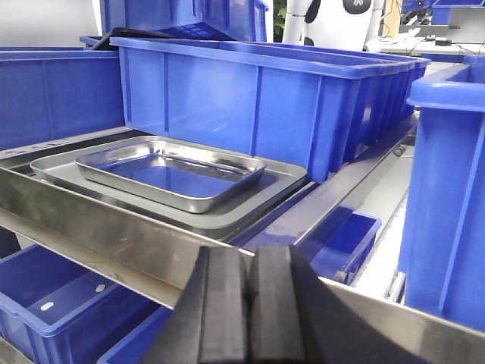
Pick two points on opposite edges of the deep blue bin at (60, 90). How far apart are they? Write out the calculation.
Physical span ≈ 15.1 cm
Edge pixels: (60, 51), (62, 137)
Span in pixels = √((62 − 60)² + (137 − 51)²) = 86 px
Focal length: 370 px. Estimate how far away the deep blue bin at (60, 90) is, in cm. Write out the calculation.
Depth = focal length × physical span / span in pixels = 370 × 15.1 / 86 = 65.0 cm
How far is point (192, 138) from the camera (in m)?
0.661
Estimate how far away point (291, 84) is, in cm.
52.7
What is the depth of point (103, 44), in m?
0.711
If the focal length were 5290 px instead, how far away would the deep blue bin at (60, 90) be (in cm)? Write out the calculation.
Depth = focal length × physical span / span in pixels = 5290 × 15.1 / 86 = 928.8 cm
